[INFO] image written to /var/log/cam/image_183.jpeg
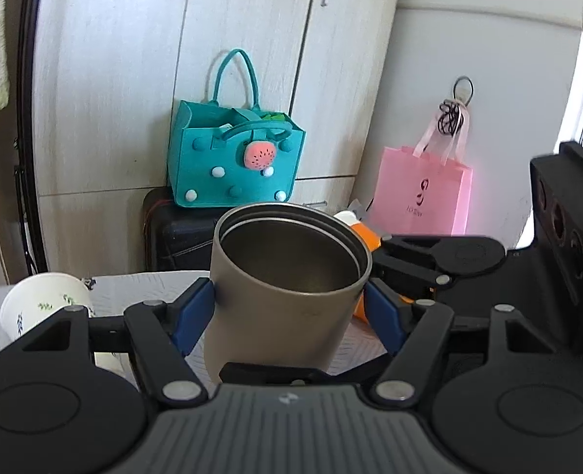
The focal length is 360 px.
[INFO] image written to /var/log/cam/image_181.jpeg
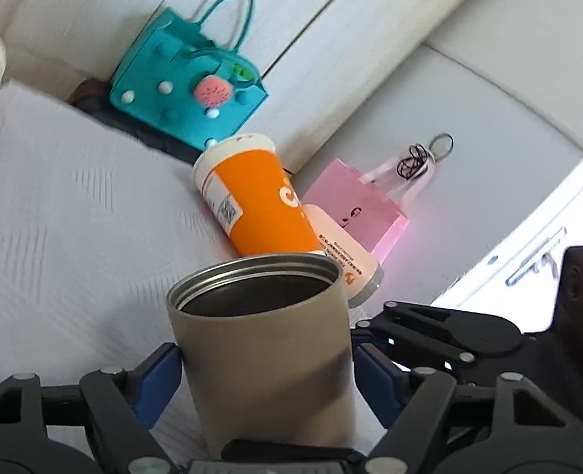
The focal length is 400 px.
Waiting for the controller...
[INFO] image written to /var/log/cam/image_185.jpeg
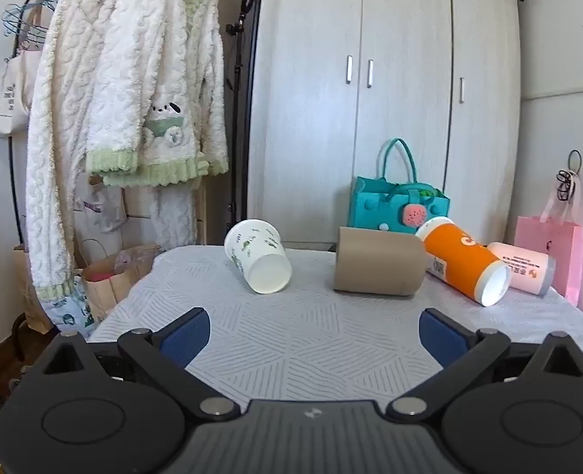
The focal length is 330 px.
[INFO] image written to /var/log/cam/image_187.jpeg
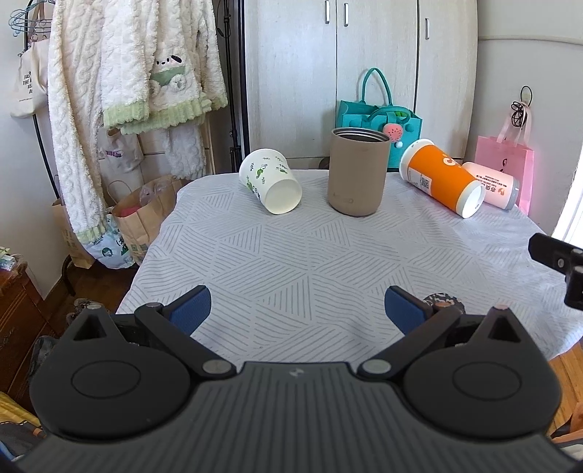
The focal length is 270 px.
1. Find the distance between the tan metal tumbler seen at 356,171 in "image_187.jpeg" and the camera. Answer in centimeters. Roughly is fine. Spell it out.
thirty-two centimetres
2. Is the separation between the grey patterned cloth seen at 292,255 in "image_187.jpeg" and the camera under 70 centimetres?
yes
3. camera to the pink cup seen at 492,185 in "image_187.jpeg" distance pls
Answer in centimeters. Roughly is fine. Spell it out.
thirty-seven centimetres
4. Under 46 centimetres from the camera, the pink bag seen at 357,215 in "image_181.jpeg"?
no
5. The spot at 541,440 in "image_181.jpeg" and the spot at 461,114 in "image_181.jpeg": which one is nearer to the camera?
the spot at 541,440 in "image_181.jpeg"
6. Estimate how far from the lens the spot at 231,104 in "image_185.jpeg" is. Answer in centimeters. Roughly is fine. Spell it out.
one hundred twenty-three centimetres
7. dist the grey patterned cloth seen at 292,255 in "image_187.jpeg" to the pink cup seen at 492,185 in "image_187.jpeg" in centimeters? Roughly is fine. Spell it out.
thirty-six centimetres
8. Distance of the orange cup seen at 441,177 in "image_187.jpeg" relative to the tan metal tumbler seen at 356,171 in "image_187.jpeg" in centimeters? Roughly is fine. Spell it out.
fifteen centimetres
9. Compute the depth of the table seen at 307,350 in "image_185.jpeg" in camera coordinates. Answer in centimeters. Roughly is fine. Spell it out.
twenty-seven centimetres
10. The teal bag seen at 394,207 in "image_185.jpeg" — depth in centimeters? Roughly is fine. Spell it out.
ninety centimetres
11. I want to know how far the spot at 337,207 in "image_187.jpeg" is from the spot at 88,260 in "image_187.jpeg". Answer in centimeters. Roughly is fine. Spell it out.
one hundred twenty-four centimetres
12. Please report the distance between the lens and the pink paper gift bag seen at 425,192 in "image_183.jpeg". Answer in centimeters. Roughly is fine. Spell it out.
ninety-seven centimetres
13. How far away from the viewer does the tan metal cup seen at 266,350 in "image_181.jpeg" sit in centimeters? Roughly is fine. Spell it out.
thirteen centimetres
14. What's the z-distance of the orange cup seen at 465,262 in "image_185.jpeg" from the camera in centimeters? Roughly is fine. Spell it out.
thirty-seven centimetres
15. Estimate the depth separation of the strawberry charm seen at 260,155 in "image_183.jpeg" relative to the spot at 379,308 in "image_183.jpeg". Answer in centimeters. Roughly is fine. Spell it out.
sixty-five centimetres
